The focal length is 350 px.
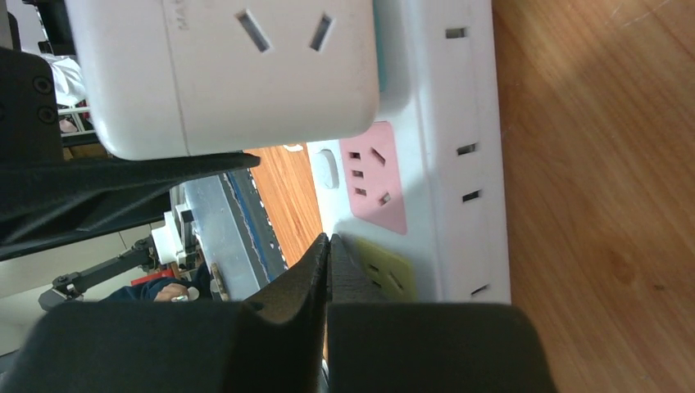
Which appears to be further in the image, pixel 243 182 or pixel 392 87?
pixel 243 182

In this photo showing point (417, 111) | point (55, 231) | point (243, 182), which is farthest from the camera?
point (243, 182)

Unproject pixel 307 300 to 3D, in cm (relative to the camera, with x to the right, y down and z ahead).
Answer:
(-0.8, 2.4, 8.0)

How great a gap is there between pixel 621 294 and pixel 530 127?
0.169 feet

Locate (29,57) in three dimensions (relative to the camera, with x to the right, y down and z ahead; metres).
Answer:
(-0.106, -0.046, 0.117)

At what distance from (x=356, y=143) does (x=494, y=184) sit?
0.043m

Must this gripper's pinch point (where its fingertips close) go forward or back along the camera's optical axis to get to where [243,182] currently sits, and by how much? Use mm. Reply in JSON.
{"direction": "forward", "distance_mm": 240}

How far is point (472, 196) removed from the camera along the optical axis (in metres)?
0.098

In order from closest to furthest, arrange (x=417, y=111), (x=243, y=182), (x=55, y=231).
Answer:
(x=417, y=111) < (x=55, y=231) < (x=243, y=182)

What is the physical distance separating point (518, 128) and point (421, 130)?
0.128 feet

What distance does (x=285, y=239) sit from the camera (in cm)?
31.5

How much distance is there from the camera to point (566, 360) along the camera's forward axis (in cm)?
11.2

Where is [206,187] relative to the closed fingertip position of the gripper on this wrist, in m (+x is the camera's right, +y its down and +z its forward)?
(-0.222, -0.030, 0.431)

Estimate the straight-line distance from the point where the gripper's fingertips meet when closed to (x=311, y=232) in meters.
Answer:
0.114

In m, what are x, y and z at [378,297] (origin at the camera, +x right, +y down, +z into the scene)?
(0.008, 0.024, 0.082)

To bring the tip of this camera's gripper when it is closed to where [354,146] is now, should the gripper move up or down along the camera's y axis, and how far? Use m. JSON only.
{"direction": "up", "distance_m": 0.035}

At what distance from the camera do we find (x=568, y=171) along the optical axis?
0.098m

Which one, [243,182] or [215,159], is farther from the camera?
[243,182]

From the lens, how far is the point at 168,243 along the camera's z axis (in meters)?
1.023

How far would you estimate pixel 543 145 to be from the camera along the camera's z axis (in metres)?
0.102

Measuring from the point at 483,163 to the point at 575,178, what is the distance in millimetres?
26

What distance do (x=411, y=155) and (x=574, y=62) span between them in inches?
1.89

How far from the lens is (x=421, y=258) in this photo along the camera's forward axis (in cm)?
10.1

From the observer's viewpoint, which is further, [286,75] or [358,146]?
[358,146]

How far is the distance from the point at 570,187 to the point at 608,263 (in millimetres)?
22

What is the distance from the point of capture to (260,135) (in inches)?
2.79

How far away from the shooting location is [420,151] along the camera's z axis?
90mm
